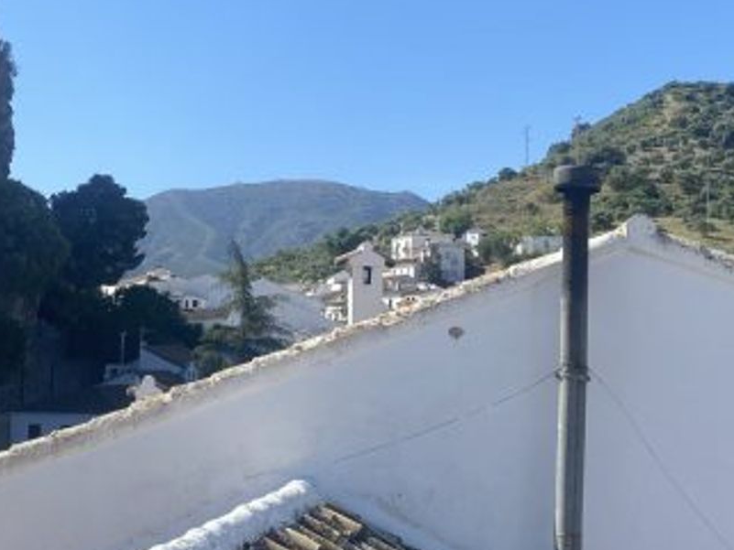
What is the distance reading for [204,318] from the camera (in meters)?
69.6

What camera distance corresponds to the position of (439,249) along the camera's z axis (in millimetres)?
70552

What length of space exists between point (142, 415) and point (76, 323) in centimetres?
5111

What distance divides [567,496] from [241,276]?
155 ft

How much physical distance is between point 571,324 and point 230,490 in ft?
7.53

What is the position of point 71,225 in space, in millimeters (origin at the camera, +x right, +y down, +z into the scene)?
(-15048, -2508, 60939)

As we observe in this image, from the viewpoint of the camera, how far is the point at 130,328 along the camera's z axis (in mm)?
57435

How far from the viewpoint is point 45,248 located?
2073 inches

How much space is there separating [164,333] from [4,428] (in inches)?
550

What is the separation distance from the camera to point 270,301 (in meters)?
57.8

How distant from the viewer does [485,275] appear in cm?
791

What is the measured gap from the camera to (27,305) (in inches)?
2067

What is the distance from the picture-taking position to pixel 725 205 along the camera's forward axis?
78.1 meters

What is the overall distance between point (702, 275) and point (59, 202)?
57672 mm

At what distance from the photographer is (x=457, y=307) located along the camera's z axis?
7.77 metres

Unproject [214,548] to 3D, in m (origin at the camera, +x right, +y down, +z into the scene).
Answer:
(-0.78, 1.39, 6.23)

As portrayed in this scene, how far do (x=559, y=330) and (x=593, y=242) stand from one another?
0.59 meters

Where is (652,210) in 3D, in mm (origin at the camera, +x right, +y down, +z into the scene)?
(15899, -3676, 70243)
